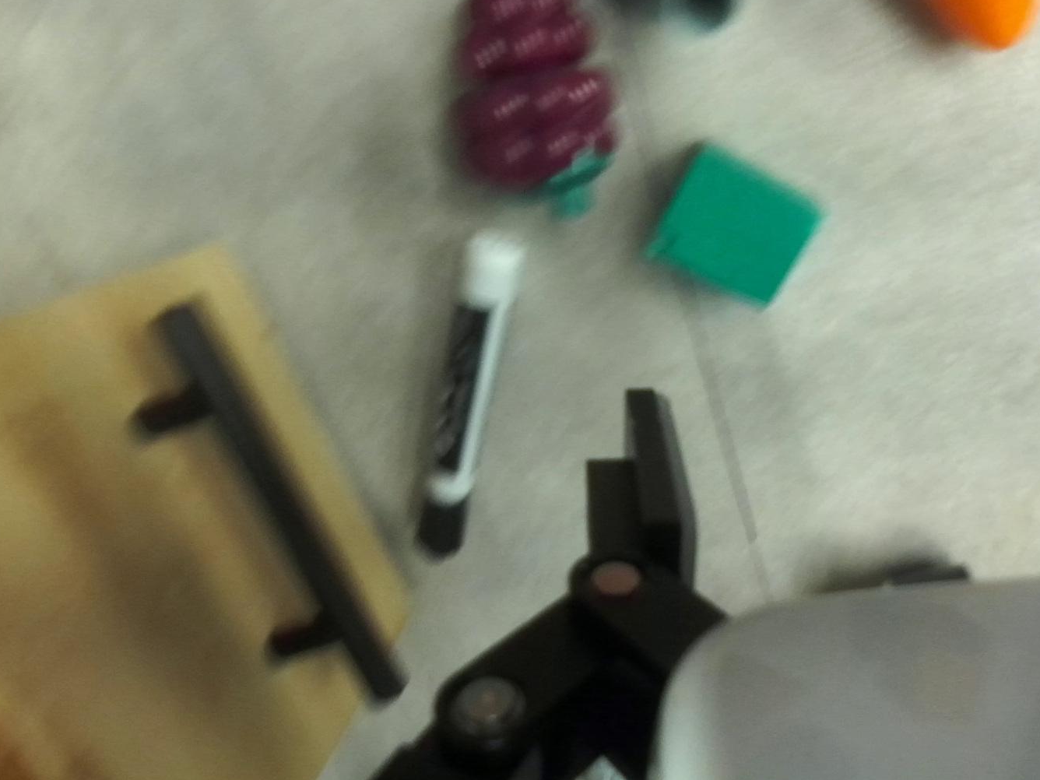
Input: Would pushing the drawer handle to the right, as seen from the camera, move it toward the purple segmented toy?
Output: yes
Input: Rotate this image 180 degrees: would the purple segmented toy then appear lower than the green block at pixel (738, 223)?
Output: yes
Input: After rotating the photo 90 degrees counterclockwise, is the drawer handle lower or higher than the green block at pixel (738, 223)?
Output: lower
Input: If this photo were rotated 90 degrees clockwise, would the green block at pixel (738, 223) be above or below the purple segmented toy?
Output: below
